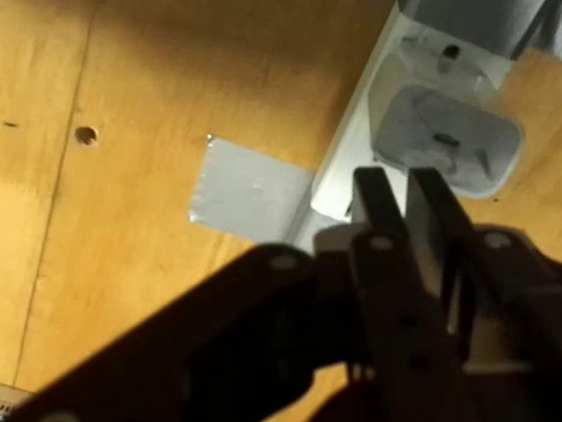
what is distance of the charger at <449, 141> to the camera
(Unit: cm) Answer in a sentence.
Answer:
From where the picture was taken, the charger at <449, 141> is about 18.5 cm away.
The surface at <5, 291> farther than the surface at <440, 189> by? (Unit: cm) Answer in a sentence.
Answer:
The surface at <5, 291> is more remote from the camera than the surface at <440, 189> by 19.2 cm.
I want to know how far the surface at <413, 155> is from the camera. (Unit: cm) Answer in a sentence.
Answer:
The camera depth at the surface at <413, 155> is 18.8 cm.
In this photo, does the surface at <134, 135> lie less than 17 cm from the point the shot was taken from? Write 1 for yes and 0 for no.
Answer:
0
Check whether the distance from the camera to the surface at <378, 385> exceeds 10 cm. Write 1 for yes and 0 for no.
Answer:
0
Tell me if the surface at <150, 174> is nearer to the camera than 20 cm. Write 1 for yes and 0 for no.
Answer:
0
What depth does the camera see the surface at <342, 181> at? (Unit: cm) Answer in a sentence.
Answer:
Along the camera's viewing axis, the surface at <342, 181> is 25.2 cm out.
